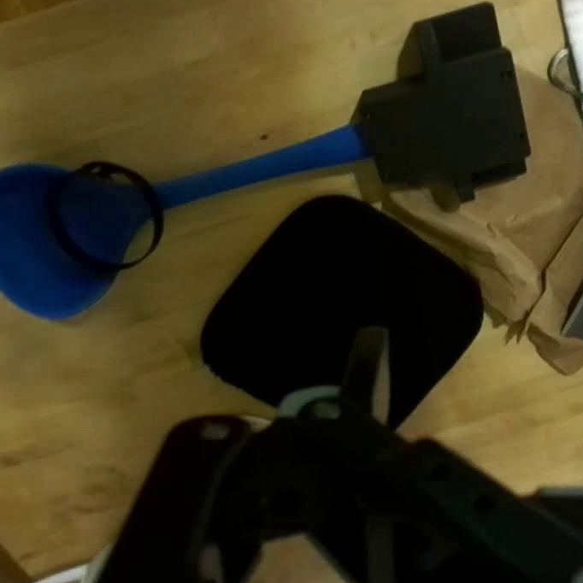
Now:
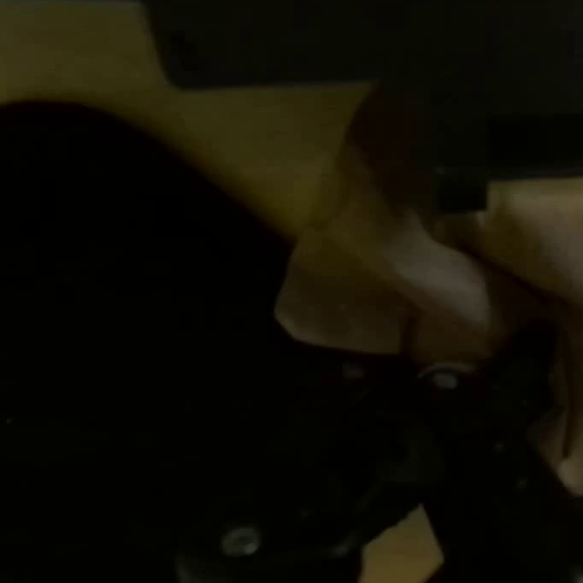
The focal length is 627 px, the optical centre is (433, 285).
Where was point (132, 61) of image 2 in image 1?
[342, 180]
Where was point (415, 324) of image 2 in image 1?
[460, 251]
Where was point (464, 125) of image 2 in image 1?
[465, 179]
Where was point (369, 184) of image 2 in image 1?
[434, 203]
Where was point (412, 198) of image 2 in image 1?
[450, 204]
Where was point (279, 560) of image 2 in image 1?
on the gripper
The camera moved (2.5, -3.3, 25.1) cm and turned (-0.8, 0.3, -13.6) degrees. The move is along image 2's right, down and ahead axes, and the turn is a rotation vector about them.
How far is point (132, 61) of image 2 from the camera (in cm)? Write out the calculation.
Same point in image 1: (342, 180)
Lens distortion: small
Corrected for the turn = (342, 180) rotated by (0.8, -0.3, 13.6) degrees = (367, 152)
Disparity in x = 367 - 132 = 235 px
Pixels from centre = 367 - 433 = -66 px
Depth = (focal length * move right - pixels from centre * move ahead) / disparity = (627 * 2.5 - (-66) * 25.1) / 235 = (1567.5 - (-1656.6)) / 235 = 3224.1 / 235 = 13.7 cm
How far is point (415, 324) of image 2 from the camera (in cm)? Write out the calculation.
Same point in image 1: (460, 251)
Lens distortion: small
Corrected for the turn = (460, 251) rotated by (0.8, -0.3, 13.6) degrees = (465, 249)
Disparity in y = 249 - 324 = -75 px
Pixels from centre = 249 - 285 = -36 px
Depth = (focal length * move down - pixels from centre * move ahead) / disparity = (627 * (-3.3) - (-36) * 25.1) / (-75) = (-2069.1 - (-903.6)) / (-75) = -1165.5 / (-75) = 15.5 cm
